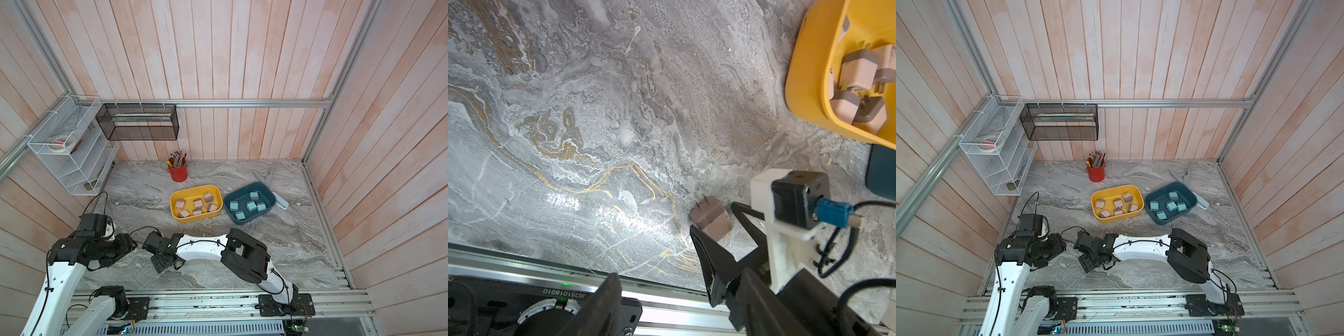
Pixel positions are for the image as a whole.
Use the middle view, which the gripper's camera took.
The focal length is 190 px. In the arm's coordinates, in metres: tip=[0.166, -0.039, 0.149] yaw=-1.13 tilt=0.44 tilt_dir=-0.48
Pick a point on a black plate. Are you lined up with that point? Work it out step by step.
Black plate: at (504, 293)
Spot straight below the gripper: (639, 195)
Error right in the image ≈ -0.139 m
Error up in the image ≈ -0.082 m
Image right, in the arm's axes = (cos(yaw), sin(yaw)) = (cos(-1.13), sin(-1.13)) = (0.427, -0.904)
Image up, in the arm's axes = (-sin(yaw), cos(yaw)) = (0.904, 0.427)
Move = error right × image right + error up × image up = -0.139 × (0.427, -0.904) + (-0.082) × (0.904, 0.427) = (-0.133, 0.091) m
New position = tip + move = (0.166, -0.039) + (-0.133, 0.091) = (0.033, 0.052) m
Length of the move = √((-0.133)² + 0.091²) = 0.161 m
Lined up (within 0.02 m)? 0.161 ≥ 0.02, so no
